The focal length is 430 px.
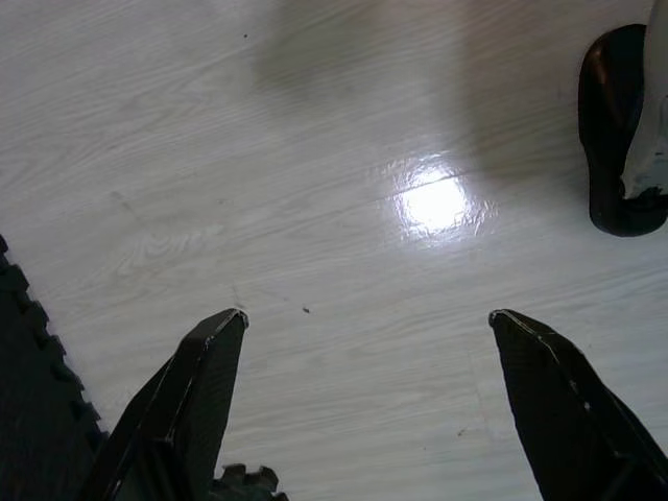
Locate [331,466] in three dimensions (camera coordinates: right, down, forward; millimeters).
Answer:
(-7, 316, 616)

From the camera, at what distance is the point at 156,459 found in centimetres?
6.7

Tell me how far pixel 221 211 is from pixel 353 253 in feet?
0.55

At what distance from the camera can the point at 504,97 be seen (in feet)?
1.46

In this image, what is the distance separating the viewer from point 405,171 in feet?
1.58

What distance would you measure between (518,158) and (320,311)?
0.29m

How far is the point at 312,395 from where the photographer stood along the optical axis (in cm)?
58.3

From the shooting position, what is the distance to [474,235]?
1.629 ft

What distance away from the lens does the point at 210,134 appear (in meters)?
0.49

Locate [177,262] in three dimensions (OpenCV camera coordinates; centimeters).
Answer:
(-20.4, 1.8, 55.0)

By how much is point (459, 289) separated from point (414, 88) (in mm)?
239

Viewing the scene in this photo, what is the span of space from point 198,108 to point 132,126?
0.09 m

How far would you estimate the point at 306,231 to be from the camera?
0.52m

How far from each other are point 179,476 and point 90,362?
637mm

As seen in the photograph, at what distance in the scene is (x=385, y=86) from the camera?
45.5 cm

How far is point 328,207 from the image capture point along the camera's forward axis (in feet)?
1.65

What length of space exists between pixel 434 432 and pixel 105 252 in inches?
19.74

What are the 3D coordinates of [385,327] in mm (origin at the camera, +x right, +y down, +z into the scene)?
(63, 100, 544)
